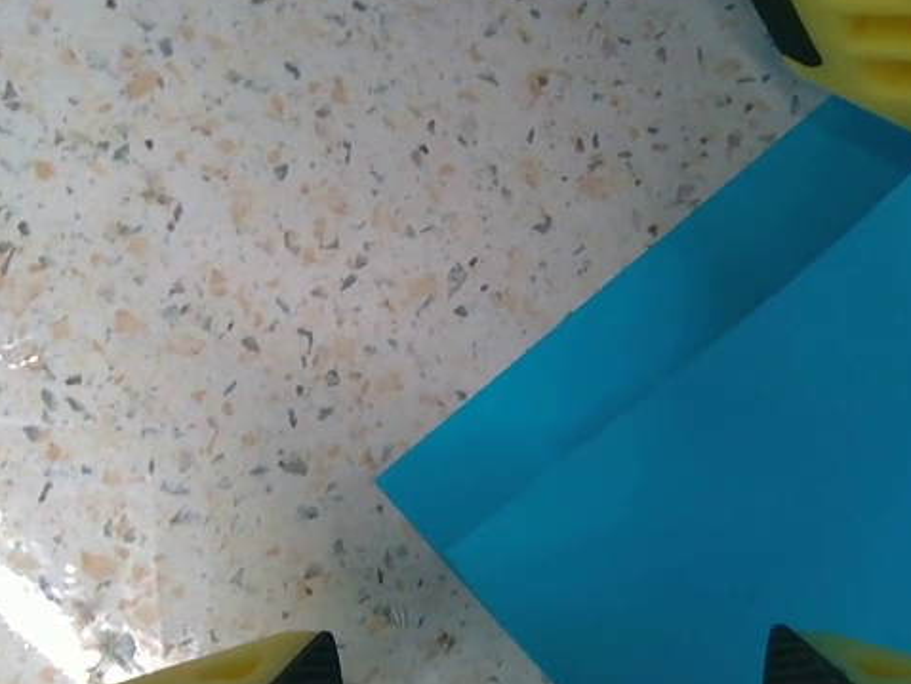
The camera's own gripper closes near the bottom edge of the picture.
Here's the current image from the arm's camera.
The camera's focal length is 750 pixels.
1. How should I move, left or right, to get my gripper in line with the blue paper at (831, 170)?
That's right.
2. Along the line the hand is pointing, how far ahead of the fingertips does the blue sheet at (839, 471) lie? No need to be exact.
I'd say 3 cm.
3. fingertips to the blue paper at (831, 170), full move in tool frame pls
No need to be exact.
Shift 5 cm to the right, 5 cm up and 8 cm forward.
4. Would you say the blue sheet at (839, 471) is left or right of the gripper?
Right, no doubt.
